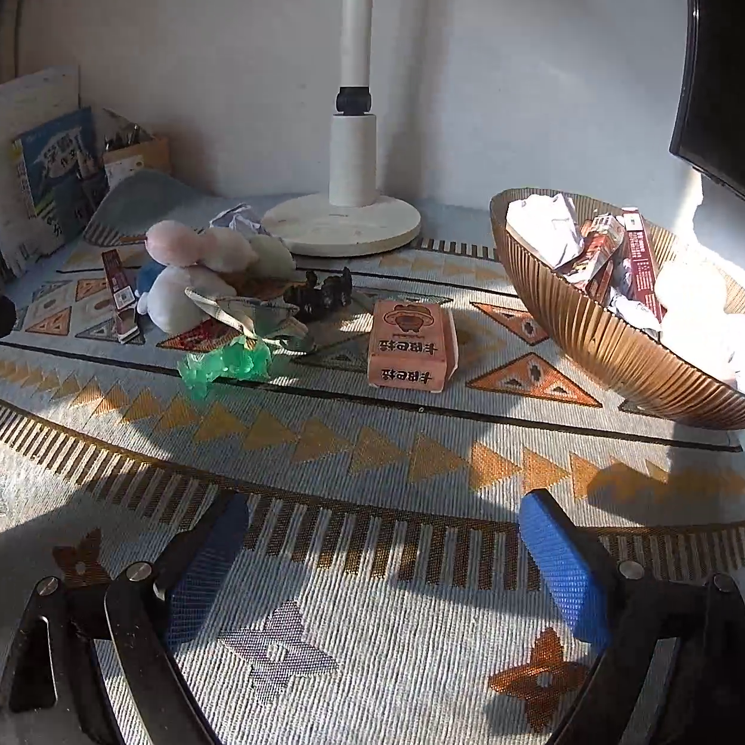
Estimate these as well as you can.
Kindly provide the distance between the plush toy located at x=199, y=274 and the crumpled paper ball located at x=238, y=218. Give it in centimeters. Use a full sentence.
The straight-line distance between the plush toy and the crumpled paper ball is 7.9 centimetres.
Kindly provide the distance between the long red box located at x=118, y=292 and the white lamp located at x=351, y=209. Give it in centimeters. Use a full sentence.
The straight-line distance between the long red box and the white lamp is 23.4 centimetres.
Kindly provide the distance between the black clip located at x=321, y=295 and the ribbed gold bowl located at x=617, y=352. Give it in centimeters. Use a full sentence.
The straight-line distance between the black clip and the ribbed gold bowl is 17.3 centimetres.
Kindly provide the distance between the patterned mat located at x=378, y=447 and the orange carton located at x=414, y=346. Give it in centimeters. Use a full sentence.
The straight-line distance between the patterned mat and the orange carton is 5.6 centimetres.
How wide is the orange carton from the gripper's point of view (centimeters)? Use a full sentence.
Edge to edge, the orange carton spans 4.6 centimetres.
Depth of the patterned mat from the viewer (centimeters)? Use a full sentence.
The distance between the camera and the patterned mat comes out to 16.8 centimetres.
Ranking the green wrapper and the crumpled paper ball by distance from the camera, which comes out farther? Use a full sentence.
Comparing the crumpled paper ball and the green wrapper, the more distant object is the crumpled paper ball.
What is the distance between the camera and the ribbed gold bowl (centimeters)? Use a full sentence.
Seen from the camera, the ribbed gold bowl lies at a depth of 13.9 centimetres.
